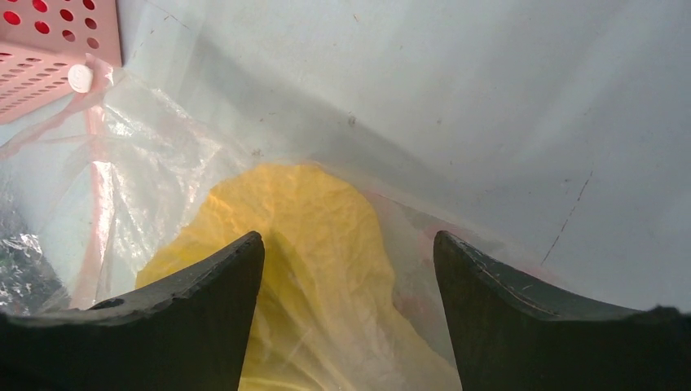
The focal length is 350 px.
| the pink slatted basket @ <54, 30> lateral offset | Left 206 millimetres |
| end effector to the pink slatted basket @ <54, 30> axial | 163 millimetres |
